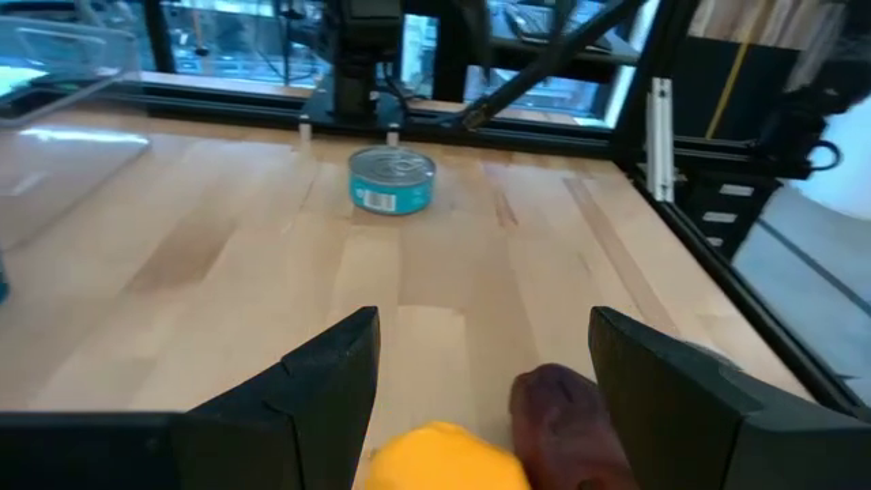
Does the tuna can at (x=392, y=183) sit on the left-hand side of the gripper in this picture? Format: JSON
=> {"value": true}
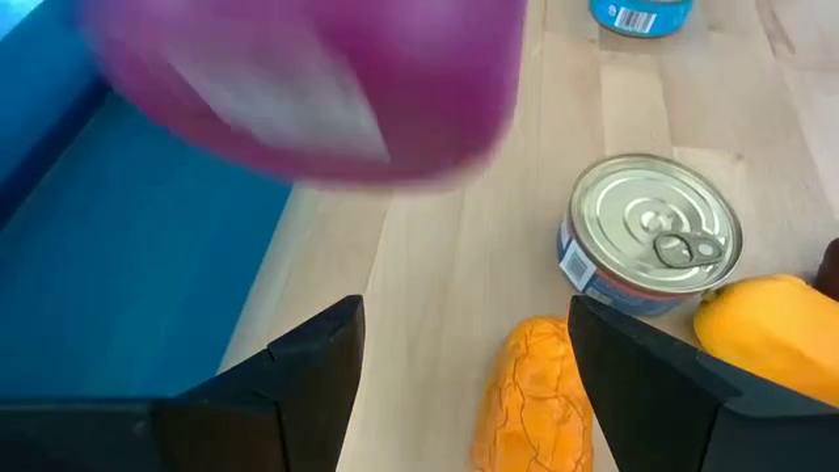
Does the sealed can at (x=649, y=236) sit on the left-hand side of the gripper in this picture? Format: JSON
=> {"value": false}
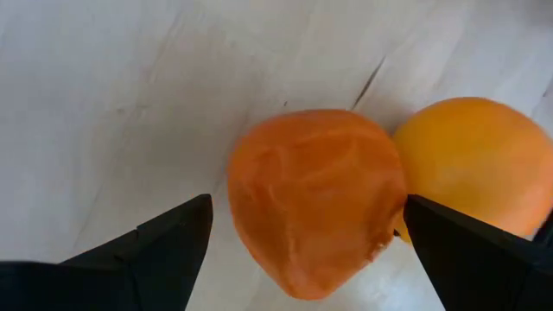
Does the larger orange at (x=475, y=172) sit on the left-hand side of the gripper in this picture? Format: JSON
=> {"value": false}
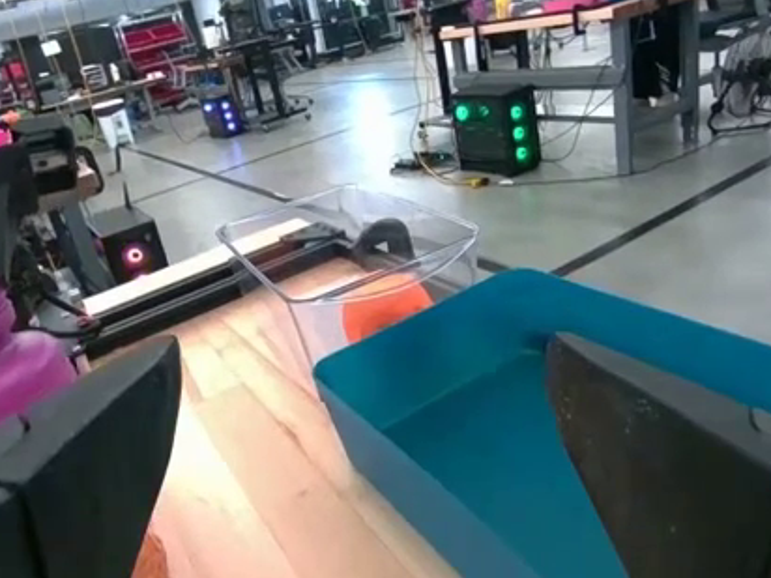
Does the blue bin at (x=504, y=449) sit on the left-hand side of the gripper in this picture? Format: JSON
=> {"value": false}
